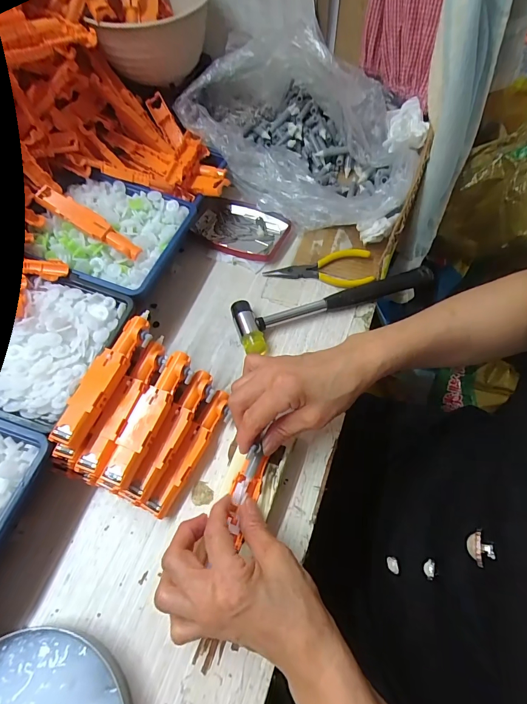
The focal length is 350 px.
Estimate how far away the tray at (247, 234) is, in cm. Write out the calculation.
Endpoints: (199, 215), (282, 245)
True size ≈ 11.4 cm
Apparent size = √((282 − 199)² + (245 − 215)²) = 88 px
Distance = focal length × true size ÷ apparent size = 350 × 11.4 ÷ 88 = 45.3 cm
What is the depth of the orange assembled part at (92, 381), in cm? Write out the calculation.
Endpoints: (142, 314), (60, 444)
True size ≈ 13.0 cm
Apparent size = √((142 − 60)² + (444 − 314)²) = 154 px
Distance = focal length × true size ÷ apparent size = 350 × 13.0 ÷ 154 = 29.5 cm
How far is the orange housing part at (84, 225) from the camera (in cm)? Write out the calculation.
Endpoints: (38, 190), (139, 254)
True size ≈ 12.7 cm
Apparent size = √((139 − 38)² + (254 − 190)²) = 120 px
Distance = focal length × true size ÷ apparent size = 350 × 12.7 ÷ 120 = 37.0 cm
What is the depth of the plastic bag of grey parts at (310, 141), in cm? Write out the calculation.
Endpoints: (234, 50), (378, 219)
True size ≈ 28.3 cm
Apparent size = √((378 − 234)² + (219 − 50)²) = 222 px
Distance = focal length × true size ÷ apparent size = 350 × 28.3 ÷ 222 = 44.6 cm
